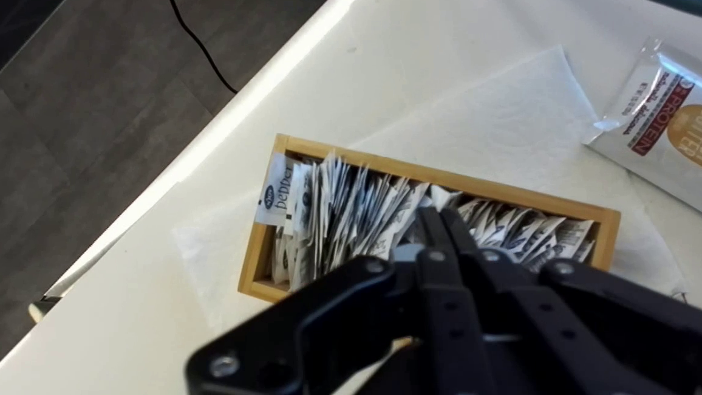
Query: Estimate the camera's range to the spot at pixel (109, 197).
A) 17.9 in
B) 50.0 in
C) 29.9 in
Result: B) 50.0 in
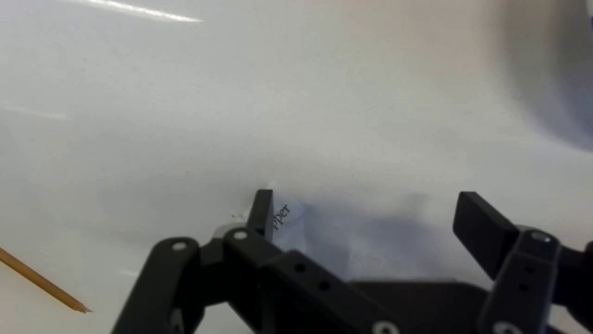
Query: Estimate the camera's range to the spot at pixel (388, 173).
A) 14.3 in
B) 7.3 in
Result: B) 7.3 in
